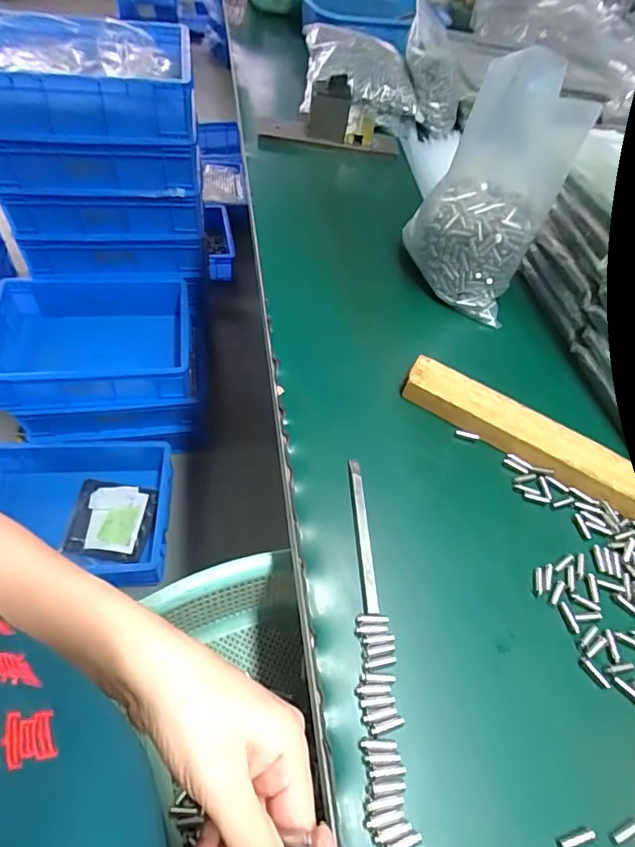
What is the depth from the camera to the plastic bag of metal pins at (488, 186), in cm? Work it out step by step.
Opposite edges: (556, 53), (441, 299)
True span across the line of sight ≈ 27.8 cm
Span in the image = sqrt((556 - 441)^2 + (299 - 53)^2) = 272 px
Focal length ≈ 490 px
Depth = focal length * true span / span in the image = 490 * 27.8 / 272 = 50.1 cm
